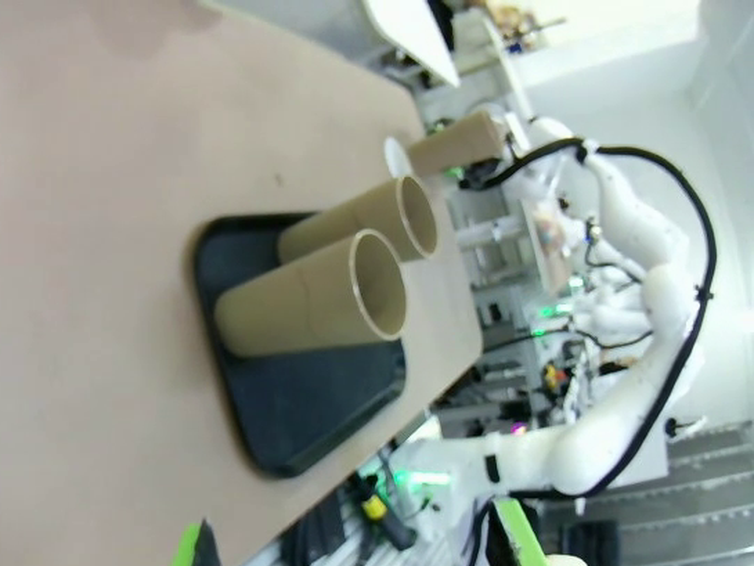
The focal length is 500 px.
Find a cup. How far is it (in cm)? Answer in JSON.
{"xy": [341, 296], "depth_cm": 35.3}
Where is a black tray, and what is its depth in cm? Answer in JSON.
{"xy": [298, 402], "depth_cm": 52.0}
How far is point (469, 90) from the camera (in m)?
3.676
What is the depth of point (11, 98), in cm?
31.0
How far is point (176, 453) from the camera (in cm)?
39.0
